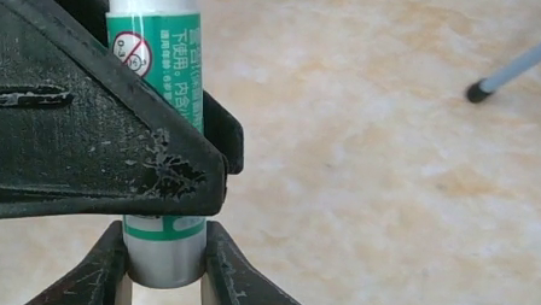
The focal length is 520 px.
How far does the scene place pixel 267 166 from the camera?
52.8cm

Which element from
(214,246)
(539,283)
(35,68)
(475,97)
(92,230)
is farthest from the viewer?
(475,97)

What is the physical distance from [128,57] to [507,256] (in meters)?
0.442

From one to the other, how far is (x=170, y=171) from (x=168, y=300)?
398 millimetres

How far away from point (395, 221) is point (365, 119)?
112 millimetres

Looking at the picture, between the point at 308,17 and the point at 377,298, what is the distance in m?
0.333

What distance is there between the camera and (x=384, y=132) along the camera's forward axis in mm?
539

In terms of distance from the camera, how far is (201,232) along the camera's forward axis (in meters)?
0.115

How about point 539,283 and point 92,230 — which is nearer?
point 539,283

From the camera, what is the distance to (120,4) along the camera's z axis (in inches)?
3.82

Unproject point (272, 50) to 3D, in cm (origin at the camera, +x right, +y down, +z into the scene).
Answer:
(0.0, -11.7, 60.8)

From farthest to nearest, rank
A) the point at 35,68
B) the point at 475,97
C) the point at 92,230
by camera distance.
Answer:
the point at 475,97, the point at 92,230, the point at 35,68

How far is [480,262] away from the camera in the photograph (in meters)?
0.465

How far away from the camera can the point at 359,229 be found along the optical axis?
48.8cm

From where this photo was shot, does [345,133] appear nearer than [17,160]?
No

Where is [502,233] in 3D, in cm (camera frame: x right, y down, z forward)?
(19.3, 6.9, 47.8)

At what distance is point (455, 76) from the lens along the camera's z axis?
0.566 m

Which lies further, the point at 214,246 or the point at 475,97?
the point at 475,97

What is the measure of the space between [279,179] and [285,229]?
2.11 inches

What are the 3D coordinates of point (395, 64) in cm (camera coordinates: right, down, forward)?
(12.8, -9.3, 58.2)

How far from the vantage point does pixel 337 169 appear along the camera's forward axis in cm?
52.2

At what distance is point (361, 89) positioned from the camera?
568 mm

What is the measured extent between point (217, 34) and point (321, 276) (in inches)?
12.50
